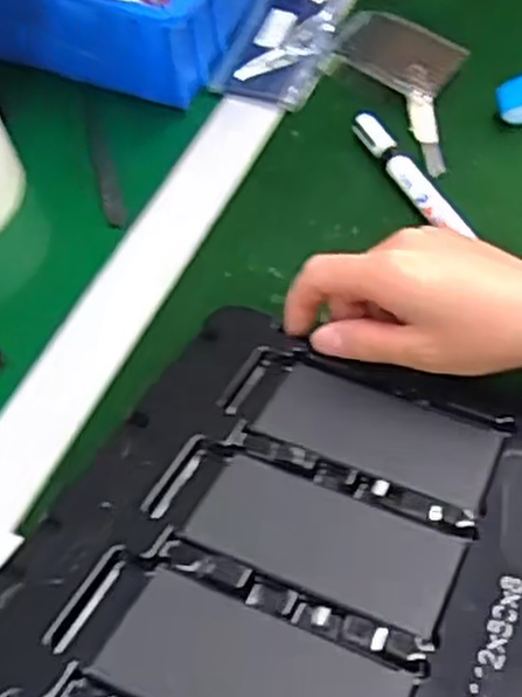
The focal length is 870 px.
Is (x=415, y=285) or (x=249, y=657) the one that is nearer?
(x=249, y=657)

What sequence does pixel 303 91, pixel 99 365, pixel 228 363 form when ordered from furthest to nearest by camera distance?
pixel 303 91, pixel 99 365, pixel 228 363

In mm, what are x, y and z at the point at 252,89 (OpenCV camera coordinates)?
(-5, -171, 568)

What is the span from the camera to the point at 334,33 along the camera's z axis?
1.915 feet

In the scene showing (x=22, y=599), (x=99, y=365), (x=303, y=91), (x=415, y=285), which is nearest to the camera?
(x=22, y=599)

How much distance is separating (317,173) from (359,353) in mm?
154

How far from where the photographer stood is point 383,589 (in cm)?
35.6

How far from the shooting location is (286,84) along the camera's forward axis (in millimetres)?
563

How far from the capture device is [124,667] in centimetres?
33.8

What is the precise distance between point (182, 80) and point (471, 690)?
419mm

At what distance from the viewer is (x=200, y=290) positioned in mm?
502

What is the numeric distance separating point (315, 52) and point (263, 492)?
1.066 feet

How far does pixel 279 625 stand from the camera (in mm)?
348

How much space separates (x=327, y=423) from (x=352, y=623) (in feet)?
0.321

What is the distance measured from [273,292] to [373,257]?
0.322 ft

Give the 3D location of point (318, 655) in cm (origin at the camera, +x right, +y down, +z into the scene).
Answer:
(2.3, 11.3, 33.9)

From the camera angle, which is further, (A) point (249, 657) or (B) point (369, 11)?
(B) point (369, 11)

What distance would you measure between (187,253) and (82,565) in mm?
212

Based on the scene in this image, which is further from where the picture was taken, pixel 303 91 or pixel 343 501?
pixel 303 91

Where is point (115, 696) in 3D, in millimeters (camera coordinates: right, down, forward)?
(-49, 121, 331)

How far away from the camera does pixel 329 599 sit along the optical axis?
35.5 centimetres

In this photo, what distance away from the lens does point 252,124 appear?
561mm

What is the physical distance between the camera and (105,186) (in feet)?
1.789
